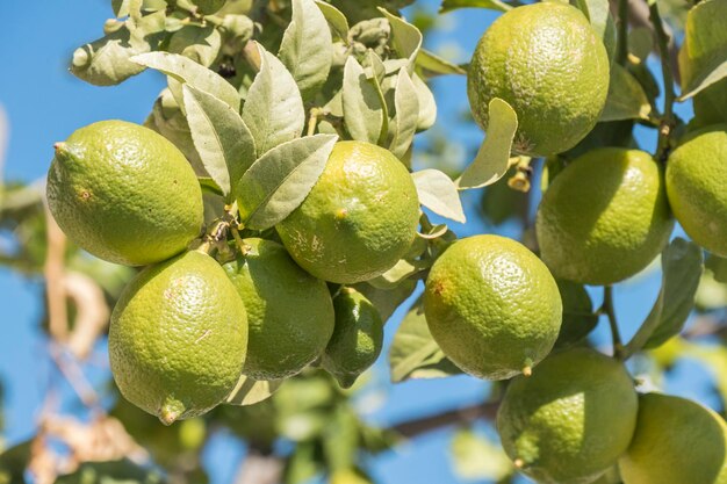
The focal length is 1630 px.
[request] which one closer to camera, the fruit stem seen at (612, 322) or the green lemon seen at (178, 337)?
a. the green lemon b. the fruit stem
[reply] a.
[request] would the green lemon seen at (178, 337) be more than 4.8 in across
a. No b. Yes
[reply] a.
[request] What's the distance to the green leaf seen at (670, 296) from the camera position?
a. 32 in b. 163 in c. 55 in d. 94 in
[reply] a.
